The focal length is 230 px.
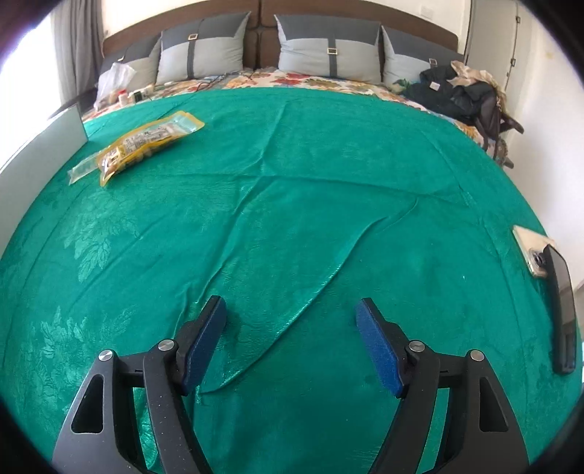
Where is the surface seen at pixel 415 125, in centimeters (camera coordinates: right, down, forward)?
(24.3, -22.2, 33.9)

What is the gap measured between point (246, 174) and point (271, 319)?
13.9cm

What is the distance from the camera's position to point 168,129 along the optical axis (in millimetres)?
237

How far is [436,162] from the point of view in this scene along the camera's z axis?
0.25m

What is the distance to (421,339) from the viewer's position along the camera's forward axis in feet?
0.36

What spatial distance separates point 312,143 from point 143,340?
9.88 inches

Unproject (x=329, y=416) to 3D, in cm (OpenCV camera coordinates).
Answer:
(2.1, 8.8, 8.6)

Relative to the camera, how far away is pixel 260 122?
0.29 meters

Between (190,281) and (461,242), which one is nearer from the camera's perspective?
(190,281)

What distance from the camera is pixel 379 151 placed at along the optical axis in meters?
0.25

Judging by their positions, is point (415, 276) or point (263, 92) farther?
point (263, 92)

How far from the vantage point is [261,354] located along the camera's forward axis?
0.11 m

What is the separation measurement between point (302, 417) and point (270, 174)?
0.627 ft

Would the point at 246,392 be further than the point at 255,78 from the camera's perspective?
No

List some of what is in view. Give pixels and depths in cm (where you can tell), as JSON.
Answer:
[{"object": "white bag", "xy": [113, 80]}, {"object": "clear packet", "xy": [82, 170]}, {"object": "pouch", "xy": [146, 144], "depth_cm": 21.5}]

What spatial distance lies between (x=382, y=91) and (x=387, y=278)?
1058 mm

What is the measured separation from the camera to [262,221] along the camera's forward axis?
0.17 m

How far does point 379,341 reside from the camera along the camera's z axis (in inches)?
3.22
